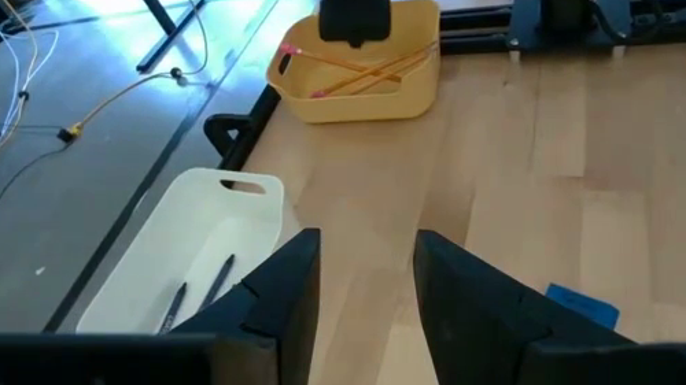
The z-distance from the camera to the wider white bin at (183, 254) is 480 mm.
The range from the camera to the point at (15, 208) is 2137 mm.
Taking depth into account, the point at (89, 273) and the wider white bin at (183, 254) are 1509 mm apart.
